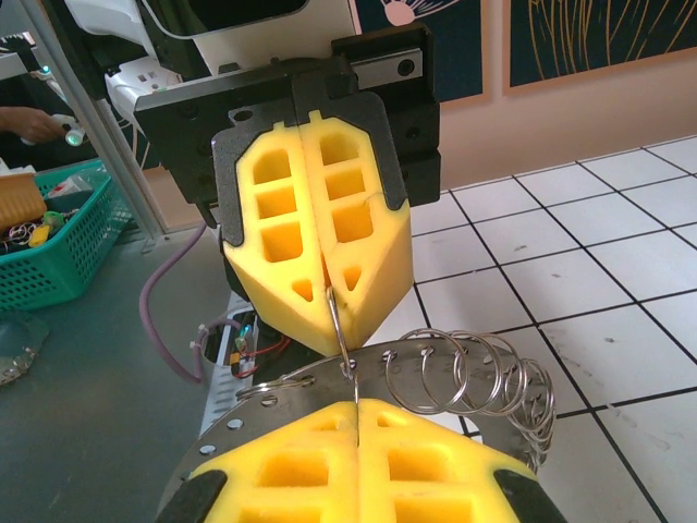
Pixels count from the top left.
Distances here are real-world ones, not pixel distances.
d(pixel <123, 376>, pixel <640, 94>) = 0.848 m.
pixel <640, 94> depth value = 0.682 m.
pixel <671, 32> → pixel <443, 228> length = 0.464 m.
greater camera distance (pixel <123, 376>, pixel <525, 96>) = Pixel <525, 96>.
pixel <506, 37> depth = 0.624 m.
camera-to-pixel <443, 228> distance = 0.586 m.
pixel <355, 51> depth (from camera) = 0.149 m.
